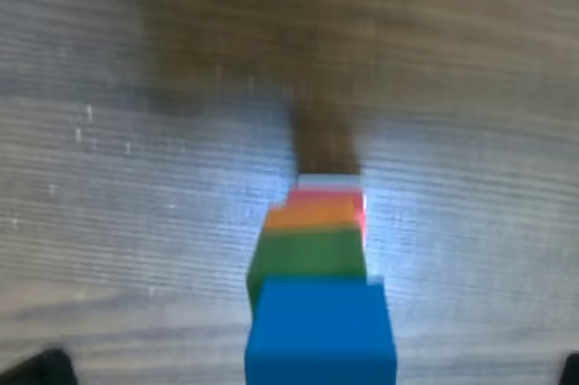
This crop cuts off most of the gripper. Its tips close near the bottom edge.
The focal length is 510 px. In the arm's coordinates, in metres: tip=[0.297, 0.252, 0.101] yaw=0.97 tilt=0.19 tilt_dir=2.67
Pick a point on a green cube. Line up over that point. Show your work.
Green cube: pixel (309, 255)
Going straight down, the gripper lands at: (315, 370)
Gap right in the image ~ -0.003 m
Gap up in the image ~ 0.009 m
Image right, in the arm's axes = (cos(yaw), sin(yaw)) = (cos(0.97), sin(0.97)) = (0.565, 0.825)
Image up, in the arm's axes = (-sin(yaw), cos(yaw)) = (-0.825, 0.565)
Move = gap right * image right + gap up * image up = -0.003 * (0.565, 0.825) + 0.009 * (-0.825, 0.565) = (-0.009, 0.003) m
New position = tip + move = (0.297, 0.252) + (-0.009, 0.003) = (0.288, 0.255) m
Distance to move = sqrt((-0.009)**2 + 0.003**2) = 0.009 m
Lined up to begin with (within 0.02 m)? 0.009 < 0.02, so yes
